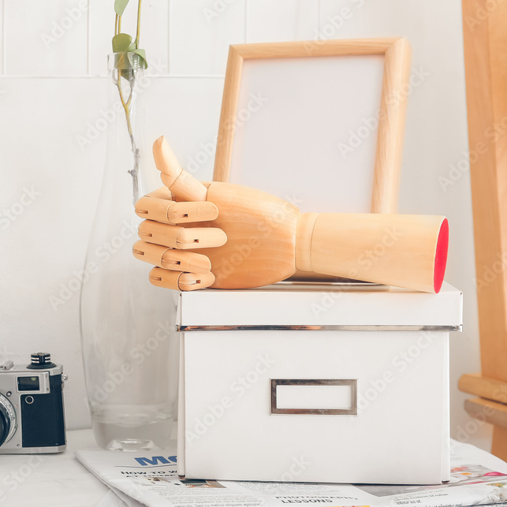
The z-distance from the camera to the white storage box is 612 mm.
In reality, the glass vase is 77 mm wide.
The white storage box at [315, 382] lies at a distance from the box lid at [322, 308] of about 56 mm.
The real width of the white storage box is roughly 198 mm.
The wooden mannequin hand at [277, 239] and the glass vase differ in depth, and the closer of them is the wooden mannequin hand.
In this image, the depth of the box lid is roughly 605 mm.
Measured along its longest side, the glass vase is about 347 mm.
